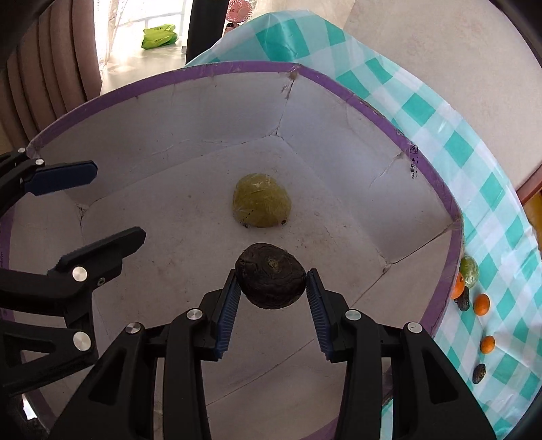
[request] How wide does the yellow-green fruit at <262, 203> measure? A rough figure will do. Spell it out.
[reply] Two inches.
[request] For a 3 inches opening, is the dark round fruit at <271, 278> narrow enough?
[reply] Yes.
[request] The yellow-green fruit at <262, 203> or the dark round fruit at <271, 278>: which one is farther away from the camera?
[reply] The yellow-green fruit.
